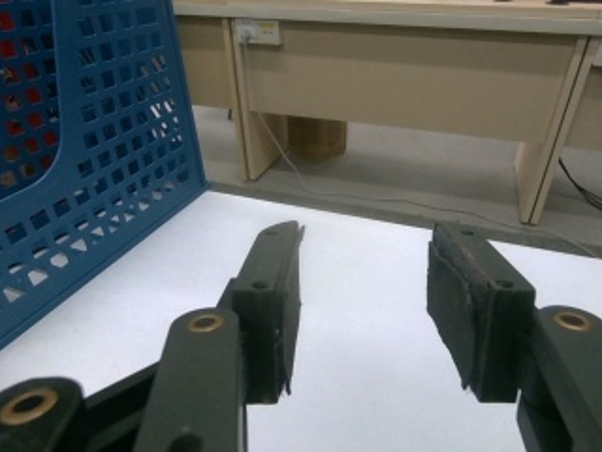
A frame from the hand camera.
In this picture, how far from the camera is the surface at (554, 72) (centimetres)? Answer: 123.2 cm from the camera.
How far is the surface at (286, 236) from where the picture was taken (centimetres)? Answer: Looks like 9.8 cm.
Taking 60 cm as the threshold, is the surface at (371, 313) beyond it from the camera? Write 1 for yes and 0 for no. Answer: 0
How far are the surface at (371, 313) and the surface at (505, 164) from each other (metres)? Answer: Roughly 1.957 m.
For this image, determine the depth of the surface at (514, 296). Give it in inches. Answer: Roughly 2.7 in from the viewpoint.
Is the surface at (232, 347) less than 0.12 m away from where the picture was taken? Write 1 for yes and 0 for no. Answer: 1
